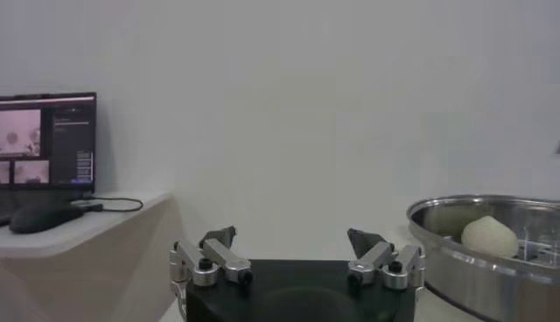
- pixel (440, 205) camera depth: 49.8 cm
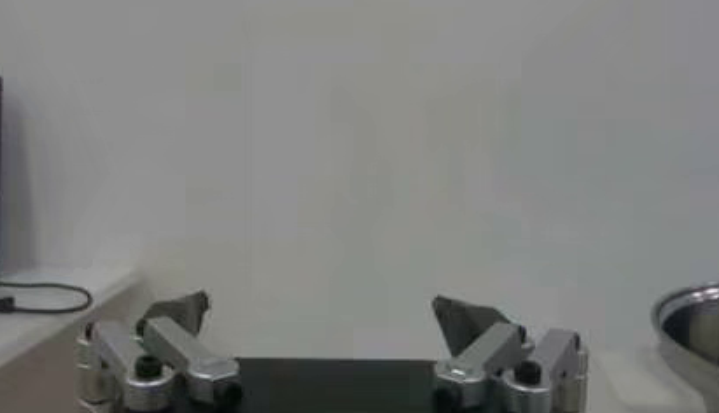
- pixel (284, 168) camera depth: 70.3 cm
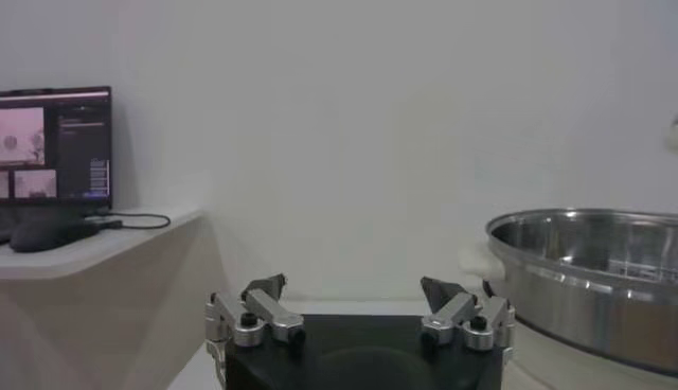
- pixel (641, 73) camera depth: 62.3 cm
